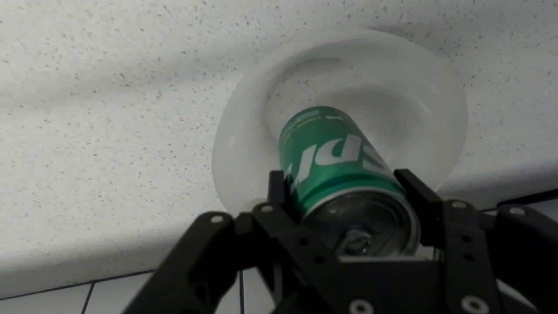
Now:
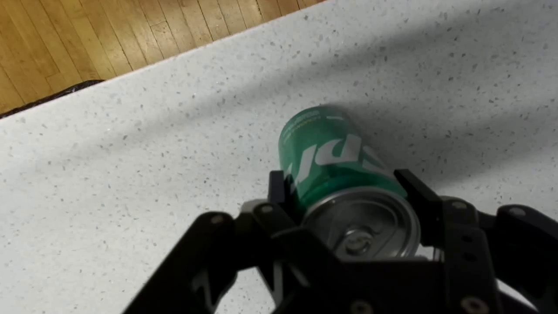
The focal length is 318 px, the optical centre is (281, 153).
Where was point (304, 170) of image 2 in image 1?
moved
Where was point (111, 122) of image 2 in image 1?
out of view
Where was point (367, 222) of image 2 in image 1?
moved
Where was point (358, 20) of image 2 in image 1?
out of view
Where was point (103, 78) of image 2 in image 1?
out of view
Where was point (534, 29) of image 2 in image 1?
out of view
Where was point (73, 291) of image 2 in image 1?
out of view
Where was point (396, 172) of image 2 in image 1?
on the gripper
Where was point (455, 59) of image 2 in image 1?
out of view
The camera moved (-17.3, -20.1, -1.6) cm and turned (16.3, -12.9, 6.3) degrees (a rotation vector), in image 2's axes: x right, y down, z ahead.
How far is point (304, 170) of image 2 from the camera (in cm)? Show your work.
In image 1: it moved, so can't triangulate
Depth by eye ≈ 15.0 cm
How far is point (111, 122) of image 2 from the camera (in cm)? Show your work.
In image 1: out of view, so can't triangulate
Depth by eye ≈ 22.8 cm
